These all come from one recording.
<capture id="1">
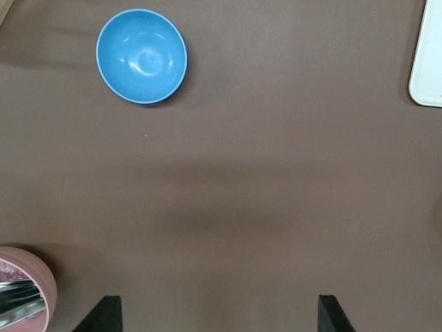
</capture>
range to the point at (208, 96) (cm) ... 56.6
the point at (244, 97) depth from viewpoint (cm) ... 56.4
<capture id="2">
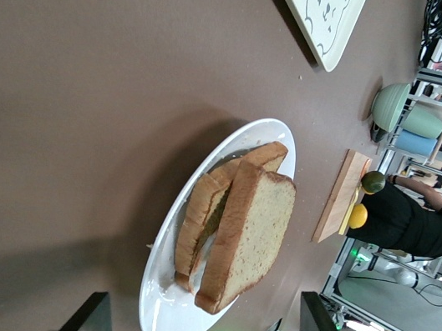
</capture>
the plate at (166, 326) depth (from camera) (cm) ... 27.5
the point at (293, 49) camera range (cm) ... 33.0
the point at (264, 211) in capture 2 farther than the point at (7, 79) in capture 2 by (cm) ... 12.9
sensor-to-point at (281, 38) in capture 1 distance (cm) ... 54.2
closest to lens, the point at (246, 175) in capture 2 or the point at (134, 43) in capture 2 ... point at (134, 43) in capture 2
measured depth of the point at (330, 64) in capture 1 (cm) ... 54.8
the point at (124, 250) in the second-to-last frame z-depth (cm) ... 63.4
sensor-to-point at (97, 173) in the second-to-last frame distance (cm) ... 60.2
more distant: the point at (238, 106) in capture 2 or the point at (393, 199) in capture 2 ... point at (393, 199) in capture 2
